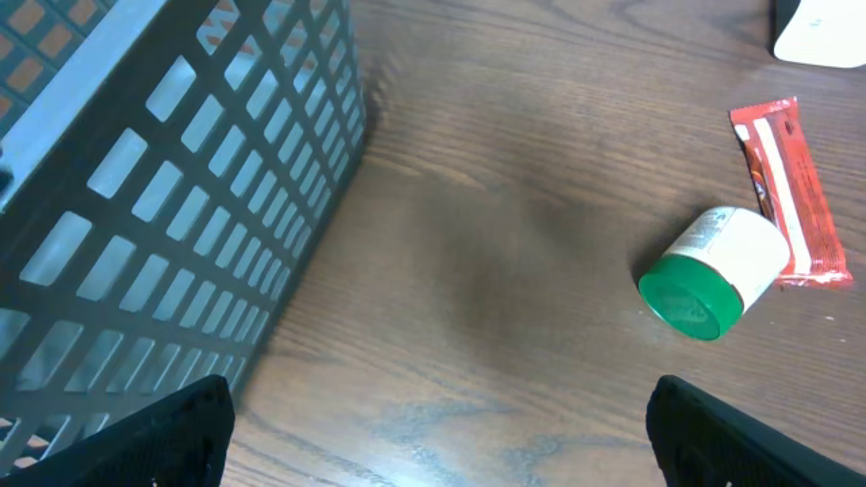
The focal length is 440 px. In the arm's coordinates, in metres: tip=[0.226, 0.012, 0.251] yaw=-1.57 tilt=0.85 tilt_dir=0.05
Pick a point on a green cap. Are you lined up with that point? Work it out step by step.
Green cap: pixel (686, 292)
Where the gripper would land if it went straight down: (453, 417)
Gap right in the picture ≈ 0.163 m
Gap up in the picture ≈ 0.079 m
Picture right, in the arm's axes = (cos(yaw), sin(yaw)) = (cos(-1.57), sin(-1.57)) = (0.001, -1.000)
Picture up, in the arm's axes = (-sin(yaw), cos(yaw)) = (1.000, 0.001)
Move = gap right * picture right + gap up * picture up = 0.163 * (0.001, -1.000) + 0.079 * (1.000, 0.001) = (0.079, -0.163) m
Goal = tip + move = (0.226, 0.012) + (0.079, -0.163) = (0.305, -0.151) m
Length of the move = sqrt(0.079^2 + (-0.163)^2) = 0.181 m
Lined up (within 0.02 m)? 0.181 >= 0.02, so no
